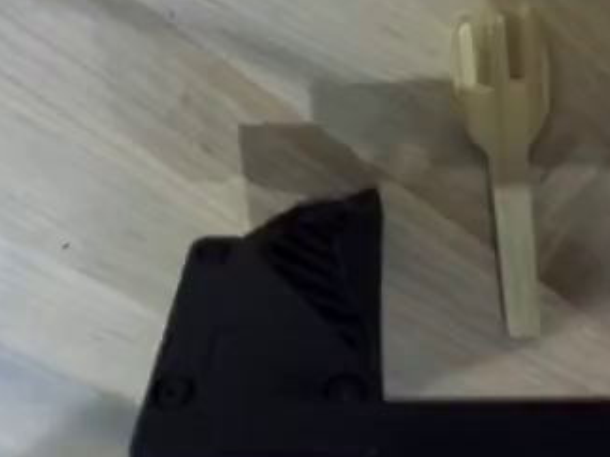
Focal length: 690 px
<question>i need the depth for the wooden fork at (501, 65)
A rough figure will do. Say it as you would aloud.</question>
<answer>one hundred eighty-two millimetres</answer>
